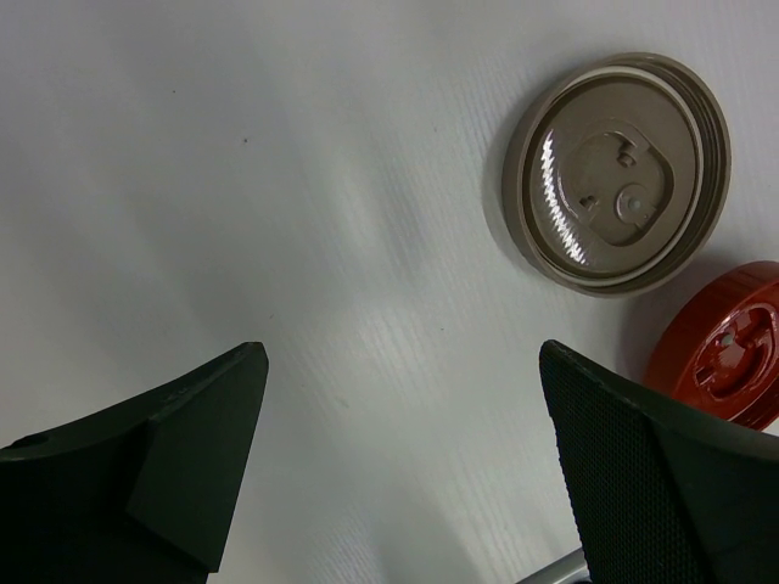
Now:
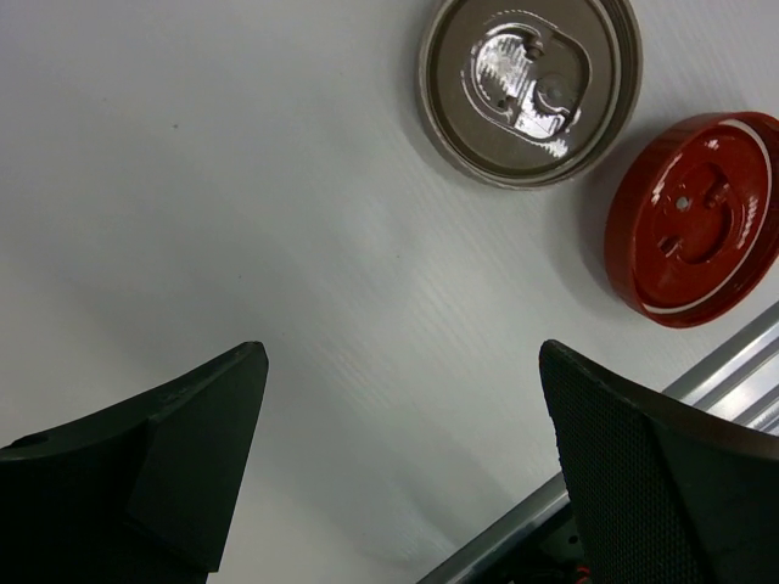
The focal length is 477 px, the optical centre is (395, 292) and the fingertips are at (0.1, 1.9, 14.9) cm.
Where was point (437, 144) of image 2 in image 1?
[512, 226]
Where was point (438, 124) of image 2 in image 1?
[521, 207]
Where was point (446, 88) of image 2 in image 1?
[536, 175]
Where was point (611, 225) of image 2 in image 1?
[661, 350]
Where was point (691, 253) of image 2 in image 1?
[718, 386]
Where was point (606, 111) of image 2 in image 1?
[676, 233]
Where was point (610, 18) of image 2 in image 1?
[703, 146]
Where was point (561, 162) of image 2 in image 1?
[621, 273]
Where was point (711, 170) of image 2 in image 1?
[758, 315]
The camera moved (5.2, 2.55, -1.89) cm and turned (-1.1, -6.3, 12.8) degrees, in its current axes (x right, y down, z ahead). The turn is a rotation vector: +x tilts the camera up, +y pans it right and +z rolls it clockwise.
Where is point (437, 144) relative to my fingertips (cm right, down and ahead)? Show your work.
Match in image 1: (512, 226)
Lens distortion: small
With the camera's turn undone = (512, 226) rotated by (1.1, 6.3, -12.8) degrees = (550, 183)
Disparity in x = 550 − 437 = 113 px
Pixels from centre = 550 − 395 = 155 px
Depth = (focal length × move right − pixels from centre × move ahead) / disparity = (477 × 5.2 − 155 × (-1.89)) / 113 = (2480.4 − (-292.95)) / 113 = 2773.35 / 113 = 24.5 cm
Right of the camera = (x − centre x) × depth / focal length = (437 − 395) × 24.5 / 477 = 2.2 cm
Down from the camera = (y − centre y) × depth / focal length = (144 − 292) × 24.5 / 477 = -7.6 cm
From the fingertips = (right, down, depth) − fingertips = (2.2, -7.6, 24.5) − (0.1, 1.9, 14.9) = (2.1, -9.5, 9.6) cm
If I closed now, would that point be between the fingertips? no
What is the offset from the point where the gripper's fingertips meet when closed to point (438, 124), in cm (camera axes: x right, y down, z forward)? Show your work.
Match in image 1: (521, 207)
Lens distortion: small
With the camera's turn undone = (521, 207) rotated by (1.1, 6.3, -12.8) degrees = (555, 162)
Disparity in x = 555 − 438 = 117 px
Pixels from centre = 555 − 395 = 160 px
Depth = (focal length × move right − pixels from centre × move ahead) / disparity = (477 × 5.2 − 160 × (-1.89)) / 117 = (2480.4 − (-302.4)) / 117 = 2782.8 / 117 = 23.8 cm
Right of the camera = (x − centre x) × depth / focal length = (438 − 395) × 23.8 / 477 = 2.1 cm
Down from the camera = (y − centre y) × depth / focal length = (124 − 292) × 23.8 / 477 = -8.4 cm
From the fingertips = (right, down, depth) − fingertips = (2.1, -8.4, 23.8) − (0.1, 1.9, 14.9) = (2.0, -10.3, 8.9) cm
If I closed now, would that point be between the fingertips? no
